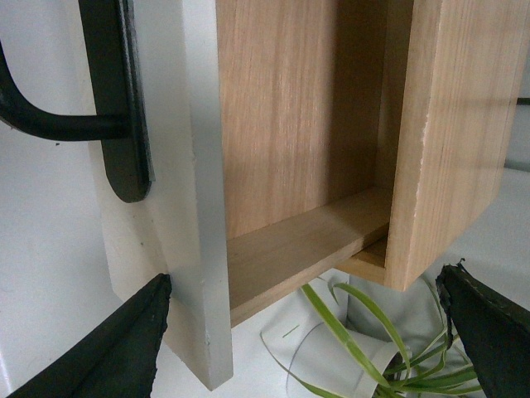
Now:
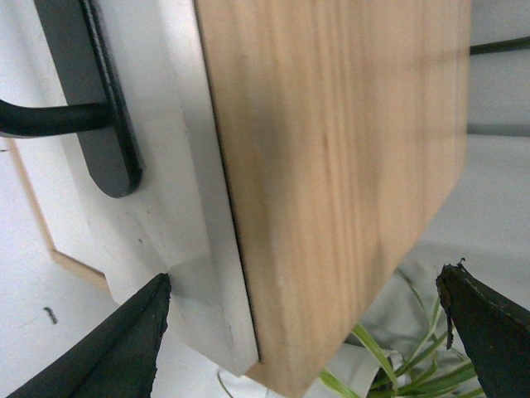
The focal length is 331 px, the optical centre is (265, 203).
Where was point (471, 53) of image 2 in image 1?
[517, 103]
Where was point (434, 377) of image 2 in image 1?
[439, 375]
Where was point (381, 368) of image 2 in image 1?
[397, 353]
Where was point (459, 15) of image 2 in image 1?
[515, 74]
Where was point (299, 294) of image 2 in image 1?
[419, 222]
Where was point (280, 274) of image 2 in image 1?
[416, 205]
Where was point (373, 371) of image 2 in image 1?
[390, 355]
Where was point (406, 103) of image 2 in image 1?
[477, 130]
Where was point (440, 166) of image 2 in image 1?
[484, 182]
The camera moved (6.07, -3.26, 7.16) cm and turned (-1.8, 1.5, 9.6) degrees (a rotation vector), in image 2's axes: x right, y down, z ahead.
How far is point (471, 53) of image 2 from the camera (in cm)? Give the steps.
In image 1: (517, 103)
Lens distortion: small
Without the rotation = (517, 103) rotated by (1.8, -1.5, -9.6) degrees = (486, 54)
Parallax in x = 486 - 471 = 15 px
Pixels from centre = 486 - 265 = 221 px
Depth = (focal length · move right - pixels from centre · move ahead) / parallax = (331 · 6.07 - 221 · 7.16) / 15 = (2009.17 - 1582.36) / 15 = 426.81 / 15 = 28.5 cm
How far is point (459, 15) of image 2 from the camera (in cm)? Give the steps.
In image 1: (515, 74)
Lens distortion: small
Without the rotation = (515, 74) rotated by (1.8, -1.5, -9.6) degrees = (480, 25)
Parallax in x = 480 - 459 = 21 px
Pixels from centre = 480 - 265 = 215 px
Depth = (focal length · move right - pixels from centre · move ahead) / parallax = (331 · 6.07 - 215 · 7.16) / 21 = (2009.17 - 1539.4) / 21 = 469.77 / 21 = 22.4 cm
